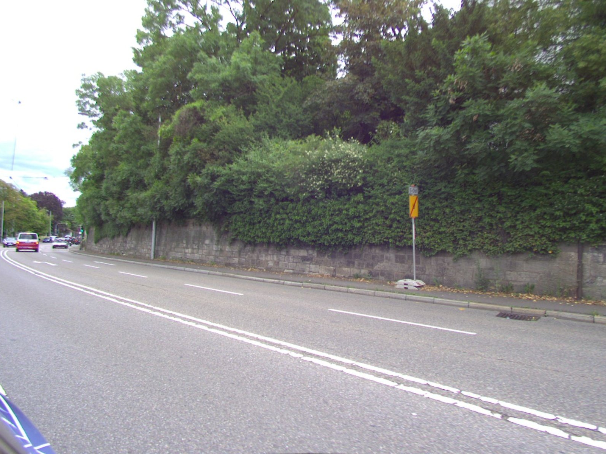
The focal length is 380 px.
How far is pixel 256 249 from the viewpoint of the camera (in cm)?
1715

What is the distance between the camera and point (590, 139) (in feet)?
26.9

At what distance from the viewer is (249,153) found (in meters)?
16.9

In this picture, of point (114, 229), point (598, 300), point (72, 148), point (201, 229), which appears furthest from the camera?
point (72, 148)

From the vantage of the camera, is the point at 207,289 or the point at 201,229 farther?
the point at 201,229

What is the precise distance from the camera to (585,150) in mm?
8088

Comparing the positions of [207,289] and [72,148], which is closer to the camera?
[207,289]

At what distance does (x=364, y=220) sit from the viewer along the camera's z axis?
12782 mm

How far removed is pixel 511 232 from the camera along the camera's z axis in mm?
9744

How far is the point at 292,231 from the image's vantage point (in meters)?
14.9

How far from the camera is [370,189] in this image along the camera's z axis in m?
12.7

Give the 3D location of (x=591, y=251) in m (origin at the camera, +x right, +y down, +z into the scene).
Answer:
(6.75, 0.55, 8.70)

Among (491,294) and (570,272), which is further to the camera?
(491,294)

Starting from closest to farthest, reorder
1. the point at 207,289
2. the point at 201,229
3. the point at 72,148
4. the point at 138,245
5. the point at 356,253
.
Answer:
1. the point at 207,289
2. the point at 356,253
3. the point at 201,229
4. the point at 138,245
5. the point at 72,148

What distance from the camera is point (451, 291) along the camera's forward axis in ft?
34.9

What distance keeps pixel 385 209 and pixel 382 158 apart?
1.87 metres

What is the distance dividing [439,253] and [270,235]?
7297mm

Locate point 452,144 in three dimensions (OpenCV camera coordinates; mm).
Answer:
(3896, -2090, 9793)

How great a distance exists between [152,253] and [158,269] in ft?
14.3

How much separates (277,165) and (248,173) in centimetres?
134

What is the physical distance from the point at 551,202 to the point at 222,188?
41.4 feet

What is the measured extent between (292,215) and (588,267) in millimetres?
9441

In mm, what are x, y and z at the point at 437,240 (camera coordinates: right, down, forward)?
(3949, 399, 11020)
